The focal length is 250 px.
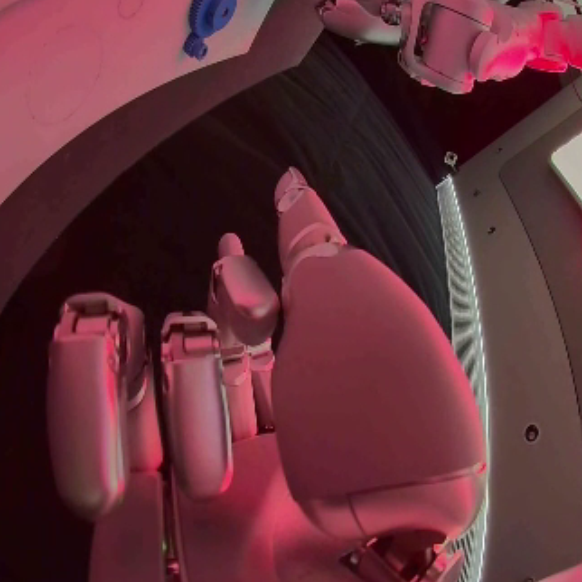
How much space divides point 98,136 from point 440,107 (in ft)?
10.269

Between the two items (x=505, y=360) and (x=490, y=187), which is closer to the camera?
(x=505, y=360)

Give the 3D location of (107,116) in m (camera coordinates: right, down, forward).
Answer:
(-0.181, -0.137, 0.177)

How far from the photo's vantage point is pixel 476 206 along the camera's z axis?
6.520 feet

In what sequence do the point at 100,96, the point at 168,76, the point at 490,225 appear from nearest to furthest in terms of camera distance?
the point at 100,96, the point at 168,76, the point at 490,225

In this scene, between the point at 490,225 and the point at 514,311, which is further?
the point at 490,225

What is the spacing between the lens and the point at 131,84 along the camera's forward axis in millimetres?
167

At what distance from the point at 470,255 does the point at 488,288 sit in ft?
1.243

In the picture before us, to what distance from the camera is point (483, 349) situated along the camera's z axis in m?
1.377

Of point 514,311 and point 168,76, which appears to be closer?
point 168,76

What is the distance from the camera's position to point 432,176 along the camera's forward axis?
268.7 cm

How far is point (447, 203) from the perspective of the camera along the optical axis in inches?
93.61

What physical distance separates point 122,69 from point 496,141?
11.088 ft

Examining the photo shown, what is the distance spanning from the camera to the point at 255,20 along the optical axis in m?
0.265

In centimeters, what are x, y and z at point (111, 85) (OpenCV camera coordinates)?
(-15.4, -14.0, 14.6)

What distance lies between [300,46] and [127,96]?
555 millimetres

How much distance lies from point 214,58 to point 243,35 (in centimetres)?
5.5

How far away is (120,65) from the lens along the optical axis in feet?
0.460

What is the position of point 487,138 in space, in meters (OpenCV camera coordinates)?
(2.308, -1.443, 2.100)

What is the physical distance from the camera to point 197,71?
0.263 meters

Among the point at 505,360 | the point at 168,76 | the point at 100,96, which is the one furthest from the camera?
the point at 505,360

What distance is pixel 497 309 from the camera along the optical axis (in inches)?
55.07

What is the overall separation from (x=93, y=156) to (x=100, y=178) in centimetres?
3.6
